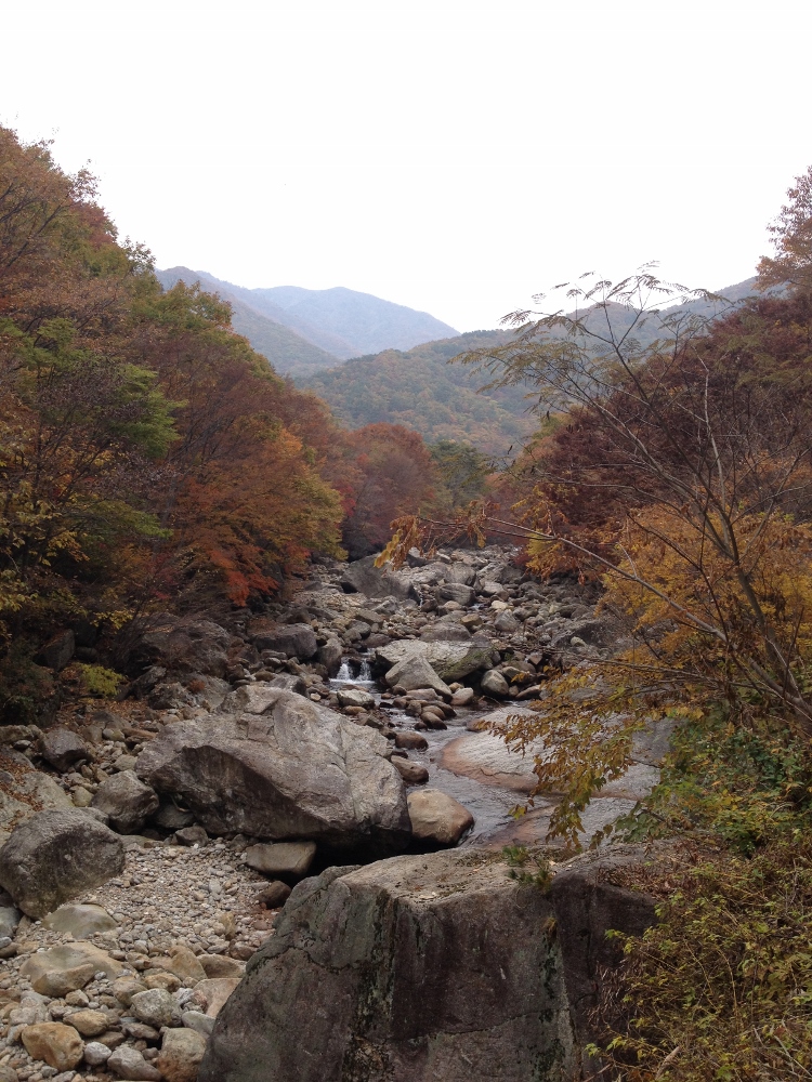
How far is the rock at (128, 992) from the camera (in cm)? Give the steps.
Edges: (139, 980), (118, 1002)
Physical size: about 27.5 cm
Size in the image = sqrt((139 - 118)^2 + (1002 - 980)^2) = 30 px
Focal length: about 710 px
Distance = focal length * physical size / size in the image = 710 * 27.5 / 30 = 650.8 cm
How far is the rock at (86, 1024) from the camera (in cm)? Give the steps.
Edges: (63, 1016), (108, 1027)
Physical size: about 37.9 cm
Size in the image = sqrt((108 - 63)^2 + (1027 - 1016)^2) = 46 px
Distance = focal length * physical size / size in the image = 710 * 37.9 / 46 = 585.0 cm
